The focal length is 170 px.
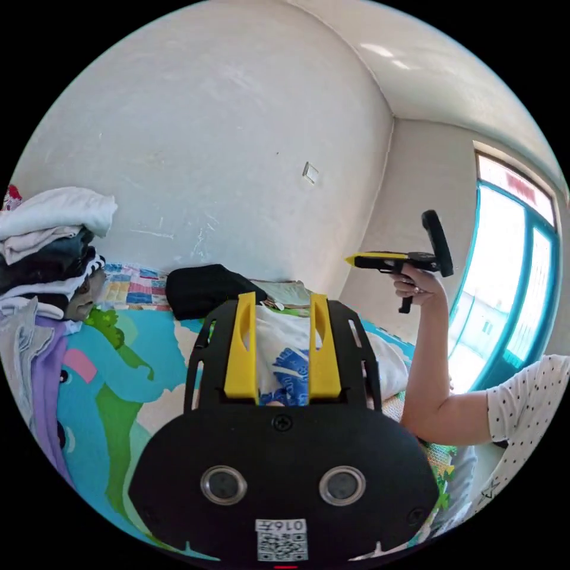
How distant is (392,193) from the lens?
1.371 m

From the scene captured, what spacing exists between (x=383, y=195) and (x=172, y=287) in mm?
1960

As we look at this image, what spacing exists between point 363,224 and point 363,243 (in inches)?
8.66

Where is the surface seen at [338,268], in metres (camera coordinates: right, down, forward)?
(0.472, -0.197, 1.501)

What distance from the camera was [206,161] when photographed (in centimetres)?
49.8

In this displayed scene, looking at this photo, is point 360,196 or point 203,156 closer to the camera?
point 203,156

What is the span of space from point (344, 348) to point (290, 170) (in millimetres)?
943

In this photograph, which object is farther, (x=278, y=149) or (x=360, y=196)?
(x=360, y=196)

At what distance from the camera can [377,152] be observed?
116.4 cm

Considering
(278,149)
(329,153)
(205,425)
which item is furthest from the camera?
(329,153)

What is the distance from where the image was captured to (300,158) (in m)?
0.751

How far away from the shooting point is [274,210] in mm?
812

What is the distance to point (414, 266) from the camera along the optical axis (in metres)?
0.232

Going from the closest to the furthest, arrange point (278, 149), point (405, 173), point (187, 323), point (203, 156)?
1. point (187, 323)
2. point (203, 156)
3. point (278, 149)
4. point (405, 173)

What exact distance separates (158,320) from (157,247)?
37.4 centimetres

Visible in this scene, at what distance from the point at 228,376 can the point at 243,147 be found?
835 mm

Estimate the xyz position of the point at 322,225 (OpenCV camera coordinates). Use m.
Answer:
(0.239, -0.450, 1.103)

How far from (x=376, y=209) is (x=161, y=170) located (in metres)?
1.823

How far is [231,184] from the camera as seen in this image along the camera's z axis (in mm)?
611

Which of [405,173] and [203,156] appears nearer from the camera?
[203,156]

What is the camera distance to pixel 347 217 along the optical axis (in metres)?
1.271

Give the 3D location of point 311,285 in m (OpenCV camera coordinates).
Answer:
(0.185, -0.036, 1.300)

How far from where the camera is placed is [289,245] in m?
0.983
